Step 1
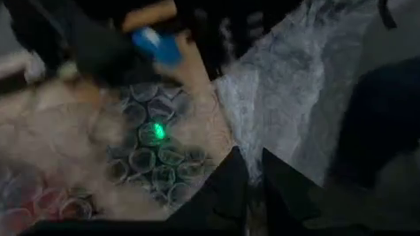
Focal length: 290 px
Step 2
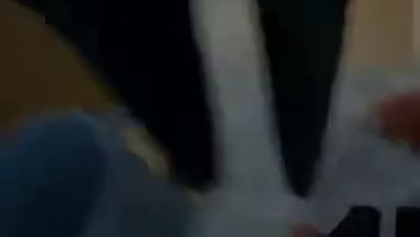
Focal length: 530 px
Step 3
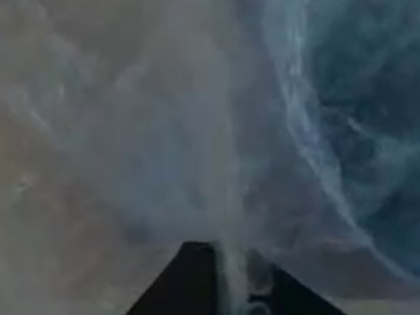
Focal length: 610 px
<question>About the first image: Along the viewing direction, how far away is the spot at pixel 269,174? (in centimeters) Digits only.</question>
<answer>8.0</answer>
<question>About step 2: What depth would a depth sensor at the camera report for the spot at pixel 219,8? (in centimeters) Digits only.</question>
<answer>39.4</answer>
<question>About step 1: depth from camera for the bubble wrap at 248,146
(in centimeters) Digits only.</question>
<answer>10.3</answer>
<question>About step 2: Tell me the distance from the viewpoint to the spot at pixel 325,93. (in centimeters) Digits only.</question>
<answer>11.4</answer>
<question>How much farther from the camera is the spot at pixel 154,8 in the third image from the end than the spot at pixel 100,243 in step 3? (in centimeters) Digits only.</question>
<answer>62.1</answer>
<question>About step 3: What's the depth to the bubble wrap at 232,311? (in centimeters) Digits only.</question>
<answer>8.9</answer>
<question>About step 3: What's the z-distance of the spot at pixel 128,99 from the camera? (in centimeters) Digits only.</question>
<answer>21.1</answer>
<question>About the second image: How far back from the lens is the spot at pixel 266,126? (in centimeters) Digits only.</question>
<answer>31.6</answer>
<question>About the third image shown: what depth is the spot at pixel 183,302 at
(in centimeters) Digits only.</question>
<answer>7.9</answer>
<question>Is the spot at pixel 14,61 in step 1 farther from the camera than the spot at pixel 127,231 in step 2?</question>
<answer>yes</answer>
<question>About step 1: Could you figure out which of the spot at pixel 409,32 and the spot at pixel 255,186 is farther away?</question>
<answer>spot at pixel 409,32</answer>
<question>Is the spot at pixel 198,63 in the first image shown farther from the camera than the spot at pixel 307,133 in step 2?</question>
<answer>yes</answer>
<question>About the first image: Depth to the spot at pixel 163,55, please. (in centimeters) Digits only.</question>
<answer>66.9</answer>
